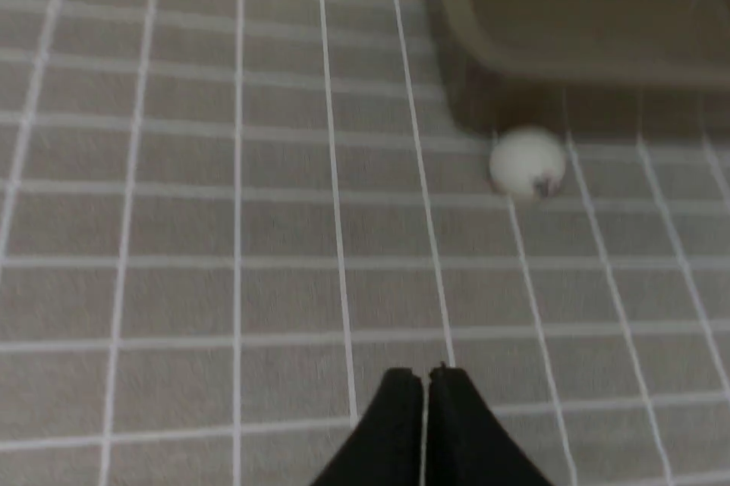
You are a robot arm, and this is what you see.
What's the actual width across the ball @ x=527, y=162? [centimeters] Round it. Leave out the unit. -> 4
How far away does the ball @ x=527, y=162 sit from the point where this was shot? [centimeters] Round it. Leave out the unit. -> 36
